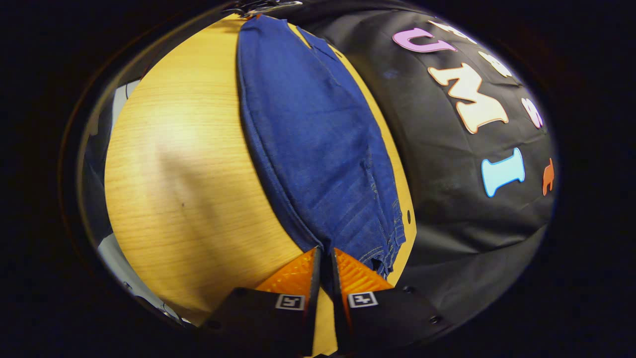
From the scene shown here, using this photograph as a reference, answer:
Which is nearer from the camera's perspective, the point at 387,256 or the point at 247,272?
the point at 247,272

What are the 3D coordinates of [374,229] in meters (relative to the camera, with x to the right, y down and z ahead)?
(0.079, 0.075, 0.204)

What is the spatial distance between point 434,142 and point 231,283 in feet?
2.19

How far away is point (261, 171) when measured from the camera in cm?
11.4

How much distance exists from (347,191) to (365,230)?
0.212 feet

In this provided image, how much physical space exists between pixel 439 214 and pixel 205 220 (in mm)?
719

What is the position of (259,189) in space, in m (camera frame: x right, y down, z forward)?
(-0.044, 0.006, 0.113)

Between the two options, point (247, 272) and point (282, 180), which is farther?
point (282, 180)

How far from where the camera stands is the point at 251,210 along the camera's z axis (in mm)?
104

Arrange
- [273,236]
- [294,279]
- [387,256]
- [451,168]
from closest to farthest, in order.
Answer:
[294,279] < [273,236] < [387,256] < [451,168]

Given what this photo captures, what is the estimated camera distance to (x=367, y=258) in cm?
17.3

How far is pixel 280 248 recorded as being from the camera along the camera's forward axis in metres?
0.11

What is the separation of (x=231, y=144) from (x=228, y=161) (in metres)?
0.01

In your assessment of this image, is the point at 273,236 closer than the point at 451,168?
Yes

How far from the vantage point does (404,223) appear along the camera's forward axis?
400mm

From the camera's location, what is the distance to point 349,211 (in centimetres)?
18.0

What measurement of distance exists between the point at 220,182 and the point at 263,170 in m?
0.03

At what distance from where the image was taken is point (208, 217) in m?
0.08

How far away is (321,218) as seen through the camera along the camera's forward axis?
143mm

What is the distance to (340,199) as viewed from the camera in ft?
0.57

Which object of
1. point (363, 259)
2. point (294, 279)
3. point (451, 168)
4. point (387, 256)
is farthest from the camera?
point (451, 168)

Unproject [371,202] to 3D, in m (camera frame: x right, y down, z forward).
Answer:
(0.076, 0.032, 0.217)

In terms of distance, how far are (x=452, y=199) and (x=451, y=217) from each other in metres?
0.09
